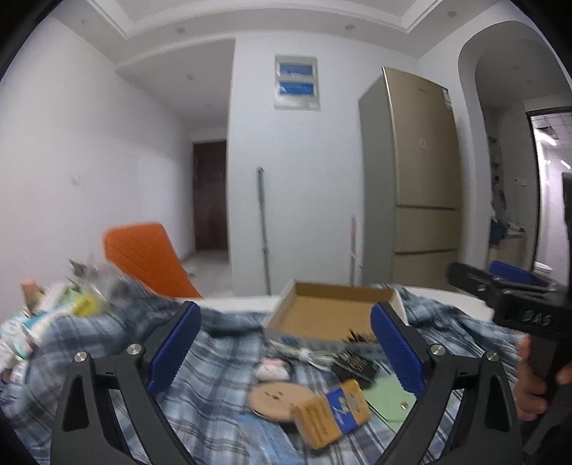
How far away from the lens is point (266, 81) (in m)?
1.302

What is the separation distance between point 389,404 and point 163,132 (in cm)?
356.4

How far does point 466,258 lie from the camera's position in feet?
4.000

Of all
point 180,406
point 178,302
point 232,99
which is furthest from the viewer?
point 232,99

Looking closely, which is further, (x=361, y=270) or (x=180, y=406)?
(x=361, y=270)

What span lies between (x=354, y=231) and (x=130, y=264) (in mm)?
1149

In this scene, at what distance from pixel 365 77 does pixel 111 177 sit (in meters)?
2.472

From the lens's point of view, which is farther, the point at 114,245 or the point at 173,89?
the point at 173,89

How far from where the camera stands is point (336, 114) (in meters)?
1.379

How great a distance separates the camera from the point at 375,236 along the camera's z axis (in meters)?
1.333

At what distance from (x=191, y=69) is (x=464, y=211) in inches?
112.62

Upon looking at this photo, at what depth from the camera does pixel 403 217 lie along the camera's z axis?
1029mm

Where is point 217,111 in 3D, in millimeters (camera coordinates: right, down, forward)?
(-1110, -2115, 2990)

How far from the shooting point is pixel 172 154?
297.9 centimetres

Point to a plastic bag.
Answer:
(60, 307)

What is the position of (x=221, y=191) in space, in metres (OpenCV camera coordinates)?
(-1.229, -0.945, 3.971)

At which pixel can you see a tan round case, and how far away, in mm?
(275,397), 209 mm

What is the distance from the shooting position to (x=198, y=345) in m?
0.315

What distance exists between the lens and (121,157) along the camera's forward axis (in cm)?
170.2
